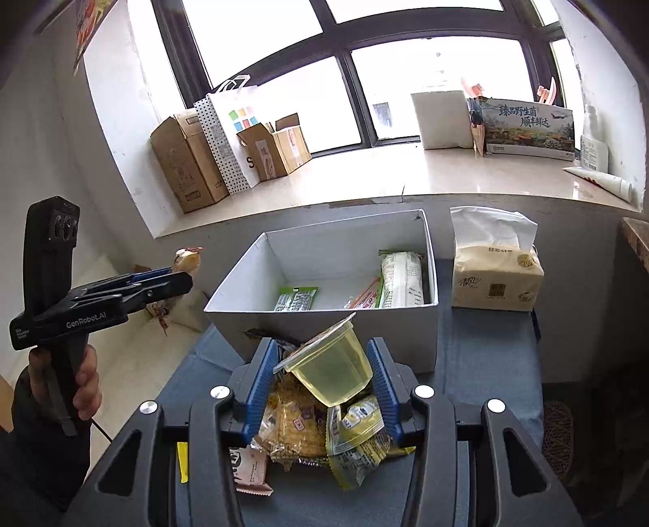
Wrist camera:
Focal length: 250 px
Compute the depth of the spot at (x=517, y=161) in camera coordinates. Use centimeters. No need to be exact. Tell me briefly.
Around 41 centimetres.

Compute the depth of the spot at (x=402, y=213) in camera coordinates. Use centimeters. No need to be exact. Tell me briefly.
Around 36 centimetres.

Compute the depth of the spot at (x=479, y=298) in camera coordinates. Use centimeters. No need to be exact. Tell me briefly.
Around 30 centimetres.

